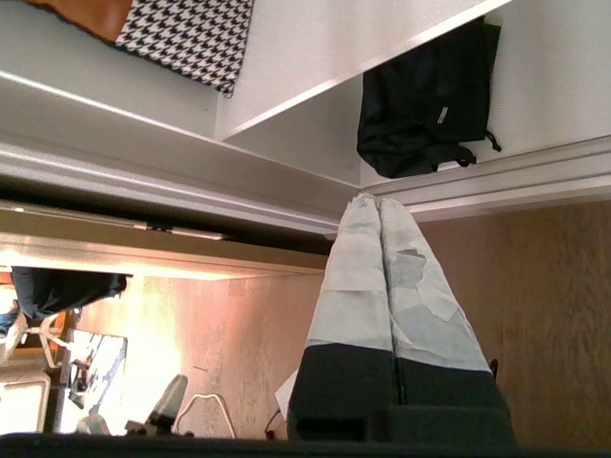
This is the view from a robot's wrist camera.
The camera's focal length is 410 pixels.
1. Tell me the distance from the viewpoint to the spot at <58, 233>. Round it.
82 centimetres.
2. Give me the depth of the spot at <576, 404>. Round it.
75 centimetres.
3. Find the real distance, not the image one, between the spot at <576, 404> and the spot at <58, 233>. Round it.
106 centimetres.
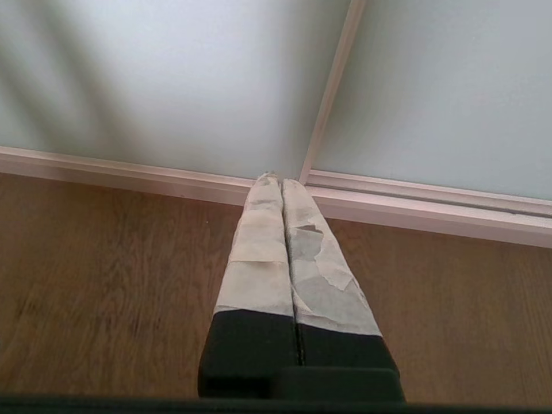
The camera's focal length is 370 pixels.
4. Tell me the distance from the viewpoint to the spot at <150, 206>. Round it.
78 centimetres.
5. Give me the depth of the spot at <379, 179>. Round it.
69 centimetres.
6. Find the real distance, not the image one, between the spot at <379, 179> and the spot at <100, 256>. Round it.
56 centimetres.
